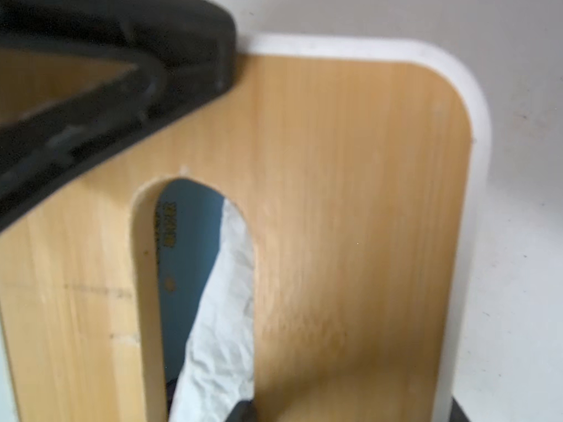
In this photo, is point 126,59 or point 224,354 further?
point 224,354

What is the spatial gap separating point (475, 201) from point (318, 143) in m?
0.03

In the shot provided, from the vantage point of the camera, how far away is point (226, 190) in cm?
8.1

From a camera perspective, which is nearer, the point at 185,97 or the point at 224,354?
the point at 185,97

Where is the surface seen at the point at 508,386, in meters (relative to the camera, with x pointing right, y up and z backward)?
(0.108, -0.078, -0.161)

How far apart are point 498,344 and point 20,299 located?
17.9 cm

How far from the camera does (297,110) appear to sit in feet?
0.24

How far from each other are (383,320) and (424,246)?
0.02 m

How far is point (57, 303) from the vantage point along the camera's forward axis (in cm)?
10.4

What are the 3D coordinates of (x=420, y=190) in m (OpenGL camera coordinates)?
(0.027, 0.004, -0.068)

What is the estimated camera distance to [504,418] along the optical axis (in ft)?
0.54

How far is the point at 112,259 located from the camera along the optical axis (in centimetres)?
9.5

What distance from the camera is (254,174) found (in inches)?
3.09

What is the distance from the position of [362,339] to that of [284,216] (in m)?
0.03

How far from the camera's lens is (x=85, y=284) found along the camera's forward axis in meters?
0.10

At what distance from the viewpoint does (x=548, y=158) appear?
14.3cm

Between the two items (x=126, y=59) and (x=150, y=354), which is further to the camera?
(x=150, y=354)
